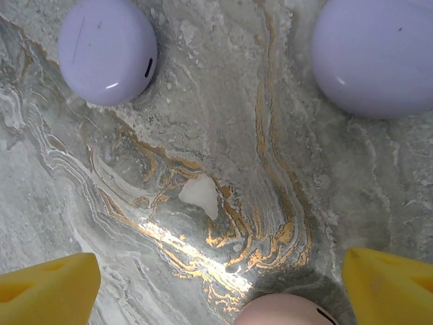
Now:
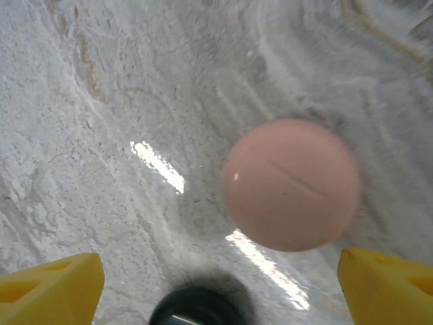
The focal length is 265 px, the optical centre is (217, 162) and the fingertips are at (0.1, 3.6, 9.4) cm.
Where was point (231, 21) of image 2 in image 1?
[56, 220]
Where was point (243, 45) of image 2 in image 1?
[66, 235]
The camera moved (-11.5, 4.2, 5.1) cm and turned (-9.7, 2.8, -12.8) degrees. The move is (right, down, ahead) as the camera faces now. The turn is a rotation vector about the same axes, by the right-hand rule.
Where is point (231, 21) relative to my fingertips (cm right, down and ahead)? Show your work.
Same point in image 1: (56, 220)
Lens distortion: small
With the camera's turn undone = (56, 220) rotated by (9.7, -2.8, 12.8) degrees = (36, 137)
Parallax in x = 36 - 231 = -195 px
Pixels from centre = 36 - 217 = -181 px
Depth = (focal length * move right - pixels from centre * move ahead) / parallax = (265 * (-11.5) - (-181) * 5.1) / (-195) = (-3047.5 - (-923.1)) / (-195) = -2124.4 / (-195) = 10.9 cm
Right of the camera = (x - centre x) * depth / focal length = (231 - 217) * 10.9 / 265 = 0.6 cm
Down from the camera = (y - centre y) * depth / focal length = (21 - 162) * 10.9 / 265 = -5.8 cm
Offset = (right, down, depth) - fingertips = (0.6, -5.8, 10.9) - (0.1, 3.6, 9.4) = (0.5, -9.4, 1.5) cm
Would closing now pinch that exact spot? no
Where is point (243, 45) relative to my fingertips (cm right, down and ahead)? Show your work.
Same point in image 1: (66, 235)
Lens distortion: small
With the camera's turn undone = (66, 235) rotated by (9.7, -2.8, 12.8) degrees = (44, 154)
Parallax in x = 44 - 243 = -199 px
Pixels from centre = 44 - 217 = -173 px
Depth = (focal length * move right - pixels from centre * move ahead) / parallax = (265 * (-11.5) - (-173) * 5.1) / (-199) = (-3047.5 - (-882.3)) / (-199) = -2165.2 / (-199) = 10.9 cm
Right of the camera = (x - centre x) * depth / focal length = (243 - 217) * 10.9 / 265 = 1.1 cm
Down from the camera = (y - centre y) * depth / focal length = (45 - 162) * 10.9 / 265 = -4.8 cm
Offset = (right, down, depth) - fingertips = (1.1, -4.8, 10.9) - (0.1, 3.6, 9.4) = (1.0, -8.4, 1.5) cm
Would closing now pinch that exact spot? no
